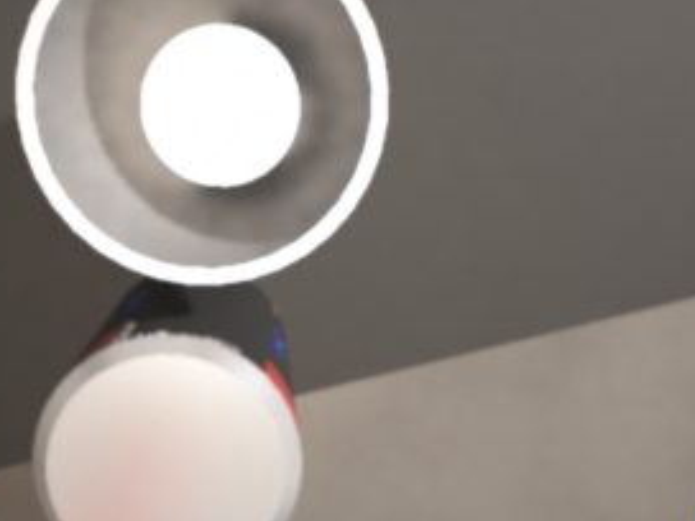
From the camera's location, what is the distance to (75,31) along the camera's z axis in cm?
23.6

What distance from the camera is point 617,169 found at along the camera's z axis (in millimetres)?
350

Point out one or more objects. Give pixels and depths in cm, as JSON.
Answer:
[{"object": "cup", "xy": [203, 95], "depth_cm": 32.7}, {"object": "can", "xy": [175, 435], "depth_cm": 22.3}]

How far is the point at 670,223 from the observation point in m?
0.355

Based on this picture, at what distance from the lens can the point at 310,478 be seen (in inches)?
14.05

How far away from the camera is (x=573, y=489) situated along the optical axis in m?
0.368
